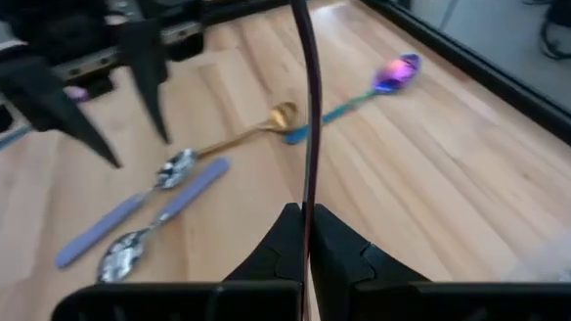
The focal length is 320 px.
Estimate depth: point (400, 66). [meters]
I'd say 0.388m.
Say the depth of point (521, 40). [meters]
1.910m, roughly.
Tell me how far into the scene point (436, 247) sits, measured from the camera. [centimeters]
Roughly 26.6cm from the viewpoint.
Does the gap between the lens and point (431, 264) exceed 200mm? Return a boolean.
true
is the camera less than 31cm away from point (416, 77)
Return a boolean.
false
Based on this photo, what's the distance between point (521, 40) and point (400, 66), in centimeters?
Straight line: 207.6cm.
